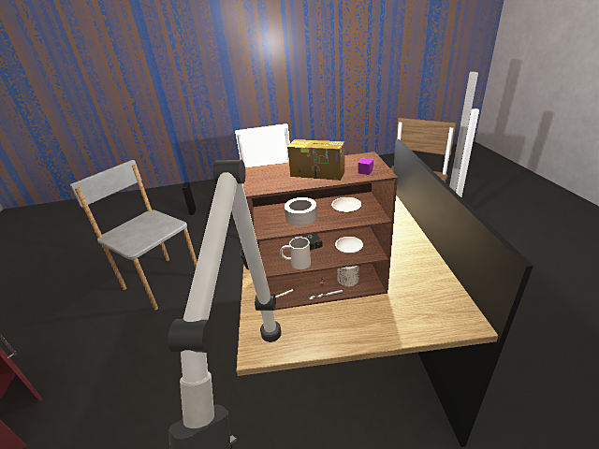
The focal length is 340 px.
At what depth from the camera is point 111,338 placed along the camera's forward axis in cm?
211.1

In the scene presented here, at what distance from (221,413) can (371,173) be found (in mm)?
765

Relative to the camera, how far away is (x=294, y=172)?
1.073 meters

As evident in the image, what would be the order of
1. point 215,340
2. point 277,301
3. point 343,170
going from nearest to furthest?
point 343,170 → point 277,301 → point 215,340

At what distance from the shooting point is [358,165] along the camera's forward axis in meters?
1.051

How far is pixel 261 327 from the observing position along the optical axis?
1.144 meters

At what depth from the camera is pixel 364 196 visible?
1.260m

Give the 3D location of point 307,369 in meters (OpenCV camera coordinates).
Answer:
(0.042, 0.777, 1.822)

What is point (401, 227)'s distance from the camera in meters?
1.636

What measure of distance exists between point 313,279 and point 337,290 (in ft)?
0.378

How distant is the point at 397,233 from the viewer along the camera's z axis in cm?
160.1

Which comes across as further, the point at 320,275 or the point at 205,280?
the point at 320,275

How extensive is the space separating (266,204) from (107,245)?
143.2cm

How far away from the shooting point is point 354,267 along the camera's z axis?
4.140ft

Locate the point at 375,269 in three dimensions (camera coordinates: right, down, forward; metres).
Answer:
(0.307, 0.182, 1.372)

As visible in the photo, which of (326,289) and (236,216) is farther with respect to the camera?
(326,289)

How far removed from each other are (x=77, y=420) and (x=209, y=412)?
5.296 ft
